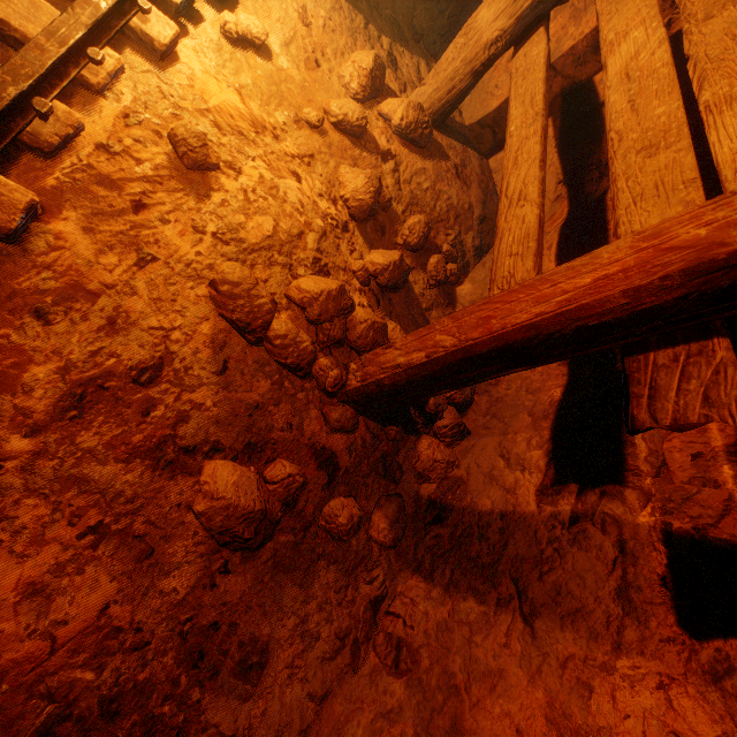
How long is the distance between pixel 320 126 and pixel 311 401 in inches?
73.7

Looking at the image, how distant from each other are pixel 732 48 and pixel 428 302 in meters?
1.81

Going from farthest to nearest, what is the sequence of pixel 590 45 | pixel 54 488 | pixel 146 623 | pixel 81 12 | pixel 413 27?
1. pixel 413 27
2. pixel 590 45
3. pixel 81 12
4. pixel 146 623
5. pixel 54 488

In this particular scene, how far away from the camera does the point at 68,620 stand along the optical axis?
4.09ft

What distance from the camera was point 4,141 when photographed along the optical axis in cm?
135

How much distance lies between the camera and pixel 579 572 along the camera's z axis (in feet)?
4.59

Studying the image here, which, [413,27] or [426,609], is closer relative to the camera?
[426,609]

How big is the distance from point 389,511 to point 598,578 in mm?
926

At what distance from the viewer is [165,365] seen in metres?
1.52

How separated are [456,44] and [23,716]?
4.16 m

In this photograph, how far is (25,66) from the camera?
4.54 feet

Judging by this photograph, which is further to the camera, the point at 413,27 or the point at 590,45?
the point at 413,27

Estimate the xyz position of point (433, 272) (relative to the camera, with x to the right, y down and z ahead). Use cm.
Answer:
(49, -72, 278)

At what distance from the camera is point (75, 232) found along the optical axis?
58.5 inches

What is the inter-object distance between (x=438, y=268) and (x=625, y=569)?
2.12 m

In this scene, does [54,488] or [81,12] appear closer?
[54,488]

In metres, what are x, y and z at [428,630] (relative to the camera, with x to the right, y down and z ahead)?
(0.26, 1.14, 1.60)

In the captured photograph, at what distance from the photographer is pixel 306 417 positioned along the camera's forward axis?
1.80 m

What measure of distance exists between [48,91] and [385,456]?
7.28 ft

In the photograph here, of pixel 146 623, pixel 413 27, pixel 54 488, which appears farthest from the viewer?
pixel 413 27

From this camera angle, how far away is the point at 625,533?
1365 millimetres

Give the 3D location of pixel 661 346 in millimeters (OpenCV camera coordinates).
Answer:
(817, -63, 1027)

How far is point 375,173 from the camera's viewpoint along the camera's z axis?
2568mm
